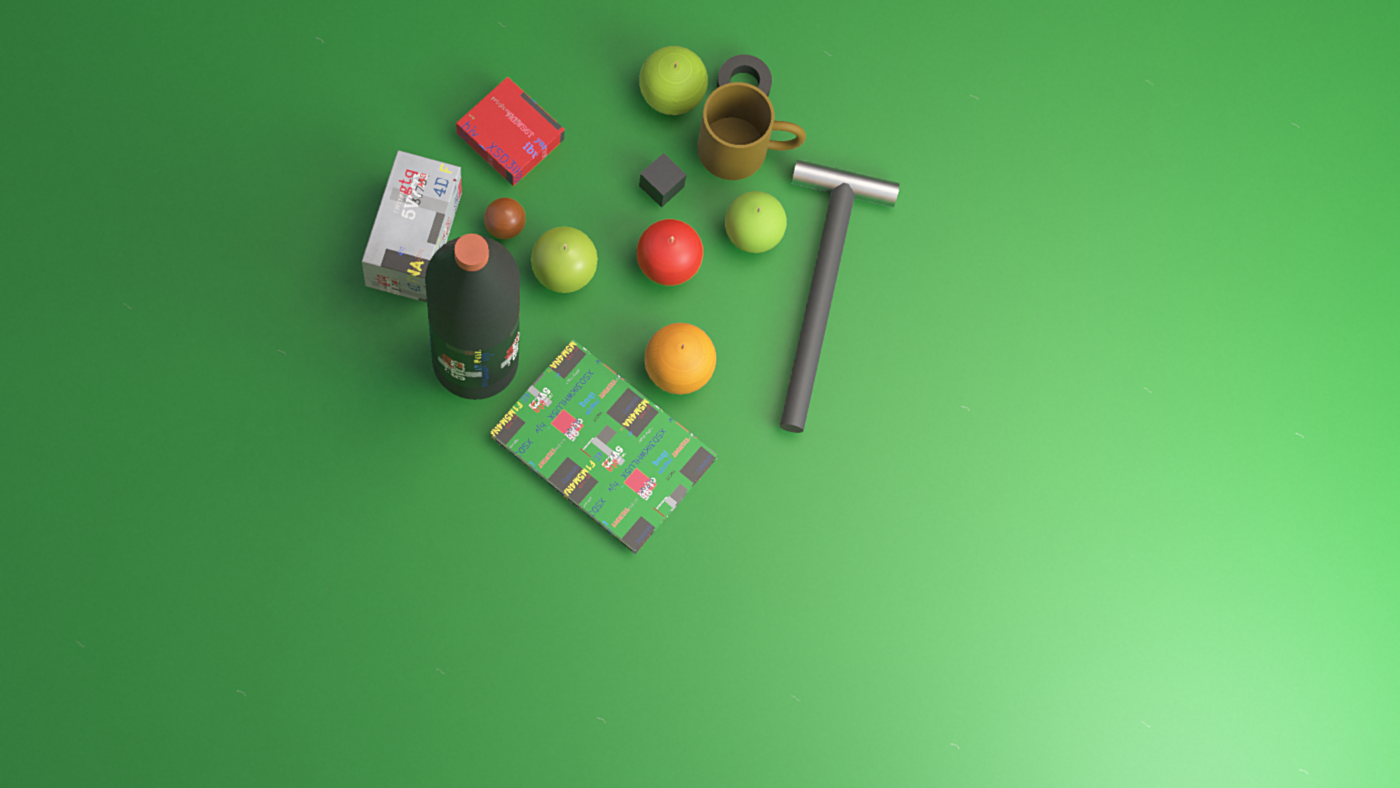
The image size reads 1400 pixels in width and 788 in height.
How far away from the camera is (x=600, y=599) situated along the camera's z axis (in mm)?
2462

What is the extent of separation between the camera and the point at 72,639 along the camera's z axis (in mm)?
2411

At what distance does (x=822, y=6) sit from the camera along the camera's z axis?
2.68 meters

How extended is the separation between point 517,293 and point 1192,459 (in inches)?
28.98

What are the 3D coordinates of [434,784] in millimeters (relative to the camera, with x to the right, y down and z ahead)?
(-256, 376, 2395)

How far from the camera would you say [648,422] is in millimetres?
2506

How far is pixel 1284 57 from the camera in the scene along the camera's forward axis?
8.859 ft

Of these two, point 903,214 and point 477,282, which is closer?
point 477,282

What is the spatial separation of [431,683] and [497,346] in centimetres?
33.8

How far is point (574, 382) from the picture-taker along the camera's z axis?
2512 mm

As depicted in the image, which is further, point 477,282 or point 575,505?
point 575,505

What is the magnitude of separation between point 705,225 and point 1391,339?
73.0 centimetres

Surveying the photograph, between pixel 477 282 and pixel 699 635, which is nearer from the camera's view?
pixel 477 282

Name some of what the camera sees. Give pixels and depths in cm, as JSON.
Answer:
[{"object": "mug", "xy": [740, 131], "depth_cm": 262.1}, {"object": "bottle", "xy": [473, 316], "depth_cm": 228.7}]

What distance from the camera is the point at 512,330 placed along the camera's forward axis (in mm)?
2376

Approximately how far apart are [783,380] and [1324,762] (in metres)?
0.66

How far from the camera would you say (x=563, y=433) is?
249.5 cm

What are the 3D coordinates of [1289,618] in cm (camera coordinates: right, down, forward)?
(59.5, 22.6, 250.9)
